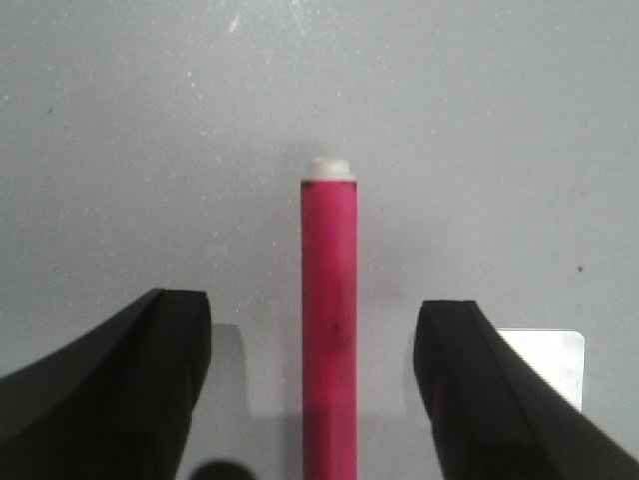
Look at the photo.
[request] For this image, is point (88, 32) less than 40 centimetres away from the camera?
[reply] yes
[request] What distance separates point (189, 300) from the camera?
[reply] 10.8 centimetres
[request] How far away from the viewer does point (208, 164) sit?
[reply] 15.1 centimetres
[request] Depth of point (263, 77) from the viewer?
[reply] 15.0 centimetres
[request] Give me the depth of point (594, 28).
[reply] 15.0 centimetres
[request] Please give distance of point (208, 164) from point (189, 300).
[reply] 5.6 centimetres
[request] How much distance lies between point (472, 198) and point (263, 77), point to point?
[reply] 7.4 centimetres
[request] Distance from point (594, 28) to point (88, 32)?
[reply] 15.4 centimetres
